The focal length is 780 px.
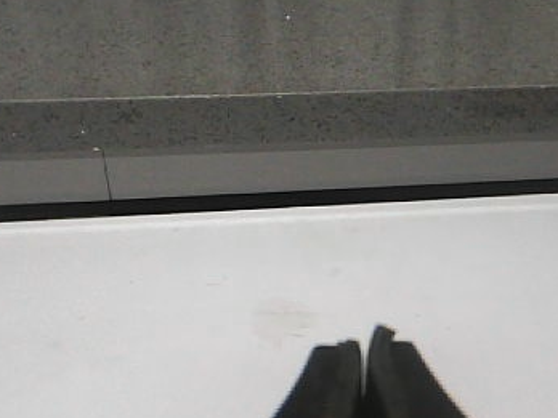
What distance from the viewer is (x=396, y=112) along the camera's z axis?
0.558m

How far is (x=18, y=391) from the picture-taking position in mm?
456

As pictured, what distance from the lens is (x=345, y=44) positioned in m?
0.625

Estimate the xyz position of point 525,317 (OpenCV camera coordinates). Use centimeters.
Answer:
(15.5, 6.9, 48.5)

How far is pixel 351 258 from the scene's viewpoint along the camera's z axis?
54.5 cm

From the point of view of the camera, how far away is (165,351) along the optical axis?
47.6 cm

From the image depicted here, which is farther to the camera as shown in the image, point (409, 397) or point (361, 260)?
point (361, 260)

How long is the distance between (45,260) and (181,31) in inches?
8.61

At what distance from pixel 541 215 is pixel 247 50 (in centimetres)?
26.0

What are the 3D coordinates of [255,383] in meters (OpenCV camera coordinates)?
(-0.013, 0.099, 0.451)

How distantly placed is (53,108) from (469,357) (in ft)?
1.049

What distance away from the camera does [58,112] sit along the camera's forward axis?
0.554m

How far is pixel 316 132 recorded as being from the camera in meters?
0.565

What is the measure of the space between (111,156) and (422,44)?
0.255 meters

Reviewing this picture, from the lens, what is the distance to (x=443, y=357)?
0.459 metres

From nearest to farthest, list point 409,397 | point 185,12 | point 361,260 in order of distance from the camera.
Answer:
1. point 409,397
2. point 361,260
3. point 185,12

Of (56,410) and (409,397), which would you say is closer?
(409,397)

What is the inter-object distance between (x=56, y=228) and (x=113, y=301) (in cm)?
10.2

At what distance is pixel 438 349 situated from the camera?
465 mm

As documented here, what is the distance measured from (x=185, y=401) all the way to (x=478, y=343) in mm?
176

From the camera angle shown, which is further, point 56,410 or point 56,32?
point 56,32

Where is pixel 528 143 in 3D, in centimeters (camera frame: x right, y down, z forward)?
(19.1, -5.1, 58.8)

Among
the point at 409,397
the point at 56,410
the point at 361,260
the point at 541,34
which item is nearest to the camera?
the point at 409,397
